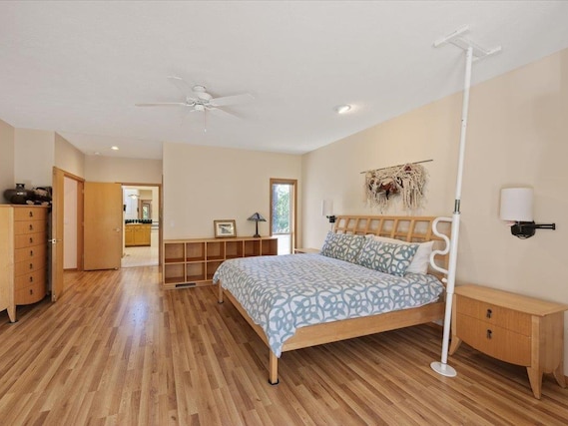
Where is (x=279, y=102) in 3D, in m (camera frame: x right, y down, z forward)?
(-0.07, -1.34, 3.17)

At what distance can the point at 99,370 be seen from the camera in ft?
7.26

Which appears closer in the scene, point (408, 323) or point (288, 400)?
point (288, 400)

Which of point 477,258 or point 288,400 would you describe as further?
point 477,258

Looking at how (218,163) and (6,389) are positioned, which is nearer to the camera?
(6,389)

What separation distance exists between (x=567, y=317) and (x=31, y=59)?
196 inches

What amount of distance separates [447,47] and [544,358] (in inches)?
98.9

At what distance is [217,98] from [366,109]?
191 cm

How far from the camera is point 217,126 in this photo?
4.04 meters

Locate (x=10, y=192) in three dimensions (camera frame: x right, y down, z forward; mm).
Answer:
(-3933, -301, 3574)

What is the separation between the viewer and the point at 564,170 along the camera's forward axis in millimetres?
2291

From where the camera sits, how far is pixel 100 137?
457 centimetres

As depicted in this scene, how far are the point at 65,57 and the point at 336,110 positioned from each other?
286 cm

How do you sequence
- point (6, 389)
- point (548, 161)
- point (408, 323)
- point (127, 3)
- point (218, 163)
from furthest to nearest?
1. point (218, 163)
2. point (408, 323)
3. point (548, 161)
4. point (6, 389)
5. point (127, 3)

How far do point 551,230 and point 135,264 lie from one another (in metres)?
7.57

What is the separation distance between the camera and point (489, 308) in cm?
233

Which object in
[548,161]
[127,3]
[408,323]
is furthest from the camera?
[408,323]

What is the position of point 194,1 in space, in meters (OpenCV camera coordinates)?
(-0.56, -1.32, 1.61)

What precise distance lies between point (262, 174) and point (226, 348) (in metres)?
3.83

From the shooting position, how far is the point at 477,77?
2.75m

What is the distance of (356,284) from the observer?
259 centimetres

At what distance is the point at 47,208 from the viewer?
3.94m

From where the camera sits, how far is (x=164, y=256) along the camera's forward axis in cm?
471
